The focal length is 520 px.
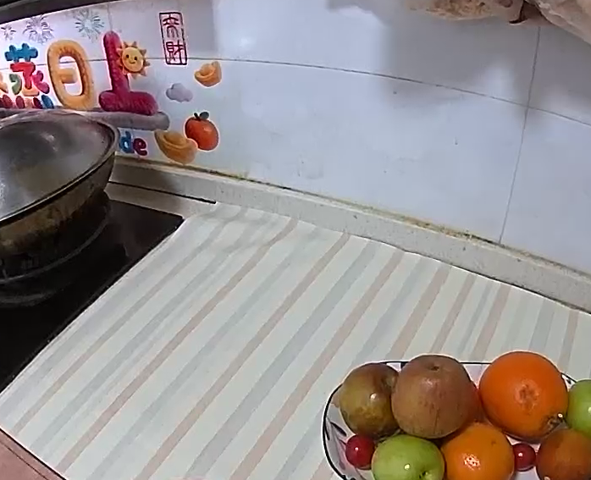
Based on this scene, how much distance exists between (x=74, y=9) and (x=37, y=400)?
1.998 ft

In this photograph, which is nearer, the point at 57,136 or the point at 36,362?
the point at 36,362

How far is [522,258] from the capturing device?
598mm

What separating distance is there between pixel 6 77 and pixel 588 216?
1.051 metres

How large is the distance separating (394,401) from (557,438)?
14.9cm

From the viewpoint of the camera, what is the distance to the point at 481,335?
55.1cm

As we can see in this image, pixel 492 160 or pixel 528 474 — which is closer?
pixel 528 474

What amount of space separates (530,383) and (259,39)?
0.506m

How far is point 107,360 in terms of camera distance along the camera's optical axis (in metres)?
0.551

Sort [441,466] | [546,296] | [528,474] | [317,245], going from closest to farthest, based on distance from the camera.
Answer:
[441,466] → [528,474] → [546,296] → [317,245]

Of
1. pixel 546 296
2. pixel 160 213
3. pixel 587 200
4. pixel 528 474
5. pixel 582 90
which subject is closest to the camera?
pixel 528 474

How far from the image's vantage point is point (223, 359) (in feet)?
1.778

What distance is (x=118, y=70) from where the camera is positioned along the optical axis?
30.56 inches

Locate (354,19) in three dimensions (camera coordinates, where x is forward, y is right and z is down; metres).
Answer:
(0.558, 0.063, -0.257)

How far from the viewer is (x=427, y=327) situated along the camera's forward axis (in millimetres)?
567

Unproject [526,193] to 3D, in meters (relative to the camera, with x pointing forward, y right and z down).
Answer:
(0.565, 0.266, -0.064)

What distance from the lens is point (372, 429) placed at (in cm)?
41.1

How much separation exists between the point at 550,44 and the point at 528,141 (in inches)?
4.61

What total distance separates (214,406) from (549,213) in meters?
0.434

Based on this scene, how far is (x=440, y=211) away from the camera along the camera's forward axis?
2.096 feet

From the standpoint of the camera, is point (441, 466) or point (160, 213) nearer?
point (441, 466)

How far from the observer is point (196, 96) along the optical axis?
732 millimetres

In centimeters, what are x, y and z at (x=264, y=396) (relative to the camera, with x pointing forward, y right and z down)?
(49.7, -3.1, 15.4)
